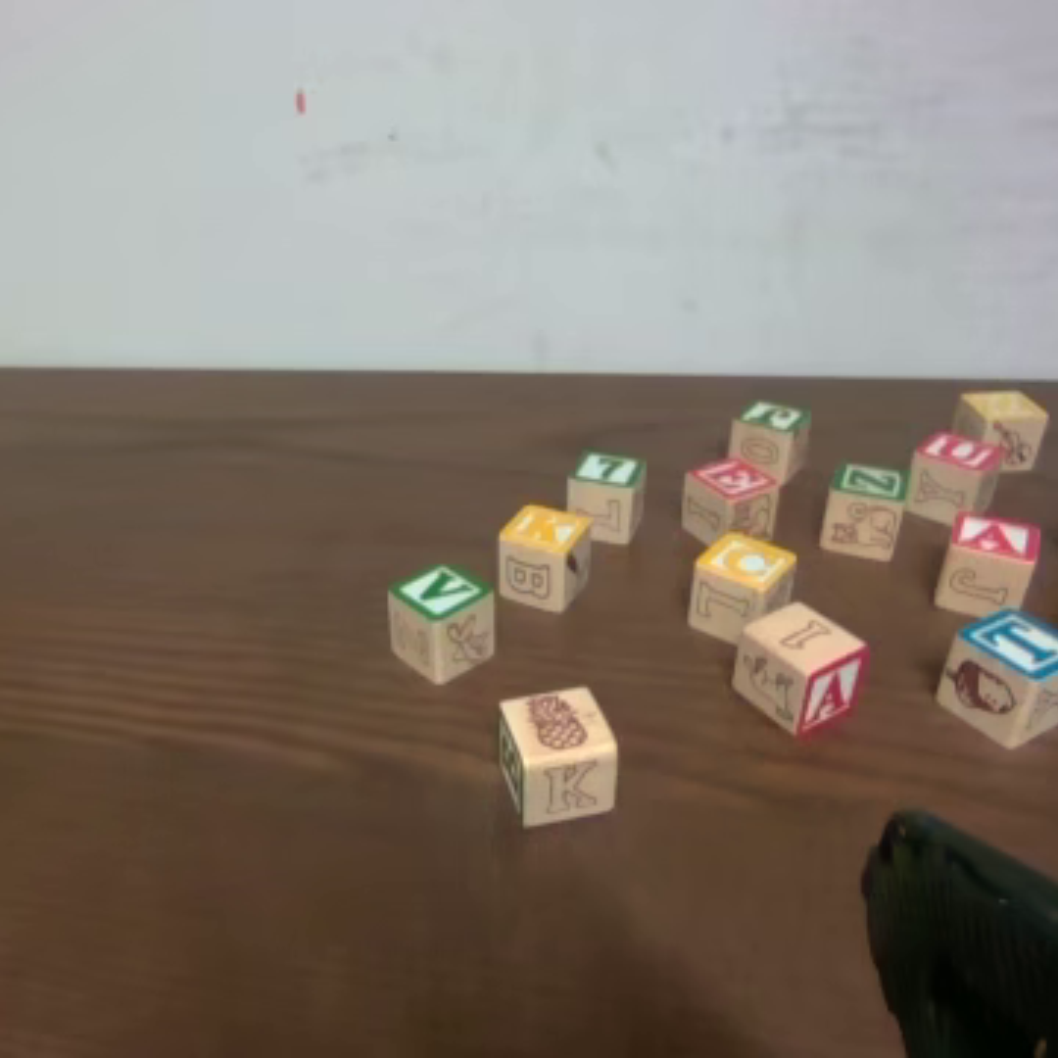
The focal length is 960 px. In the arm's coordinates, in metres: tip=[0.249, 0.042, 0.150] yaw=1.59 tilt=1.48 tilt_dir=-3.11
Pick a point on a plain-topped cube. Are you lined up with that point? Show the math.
Plain-topped cube: at (553, 730)
Where the gripper would land if lowered vertically: below the picture
Gap right in the picture: about 0.043 m
Gap up in the picture: about 0.158 m
Picture right, in the arm's axes = (cos(yaw), sin(yaw)) = (cos(1.59), sin(1.59)) = (-0.019, 1.000)
Picture up, in the arm's axes = (-sin(yaw), cos(yaw)) = (-1.000, -0.019)
Move = gap right * picture right + gap up * picture up = 0.043 * (-0.019, 1.000) + 0.158 * (-1.000, -0.019) = (-0.159, 0.040) m
New position = tip + move = (0.249, 0.042) + (-0.159, 0.040) = (0.090, 0.082) m
Length of the move = sqrt((-0.159)^2 + 0.040^2) = 0.164 m
Lined up (within 0.02 m)? 0.164 >= 0.02, so no
